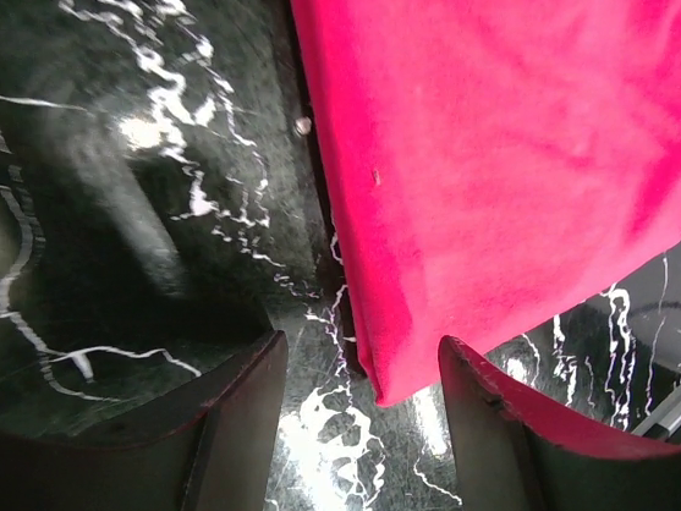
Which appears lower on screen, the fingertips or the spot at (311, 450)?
The spot at (311, 450).
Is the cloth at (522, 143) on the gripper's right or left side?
Right.
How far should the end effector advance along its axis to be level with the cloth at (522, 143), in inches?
2.5 inches.
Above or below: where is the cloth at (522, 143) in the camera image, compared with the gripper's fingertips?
Above.
